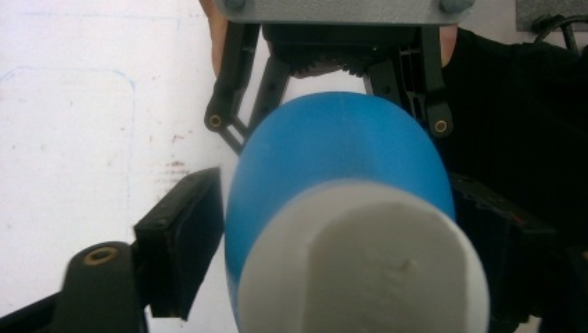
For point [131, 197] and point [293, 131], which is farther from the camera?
Point [131, 197]

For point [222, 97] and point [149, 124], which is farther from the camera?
Point [149, 124]

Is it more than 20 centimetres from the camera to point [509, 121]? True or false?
True

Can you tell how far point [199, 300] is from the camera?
38 centimetres

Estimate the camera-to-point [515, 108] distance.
41 centimetres

